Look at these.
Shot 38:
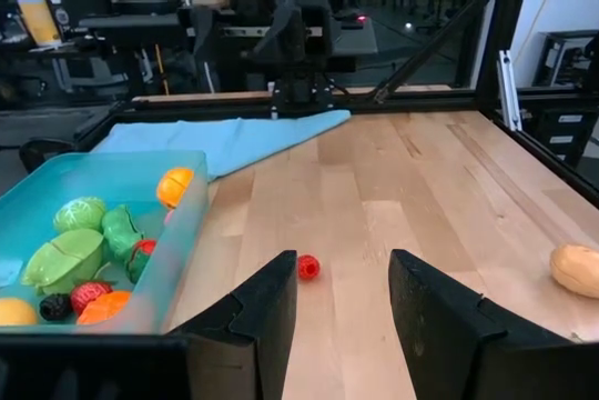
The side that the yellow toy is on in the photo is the left.
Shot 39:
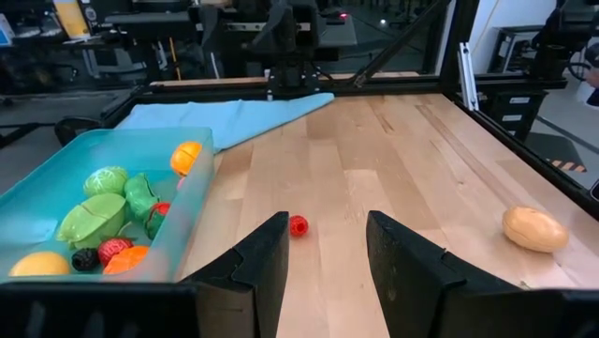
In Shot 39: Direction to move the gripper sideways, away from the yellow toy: right.
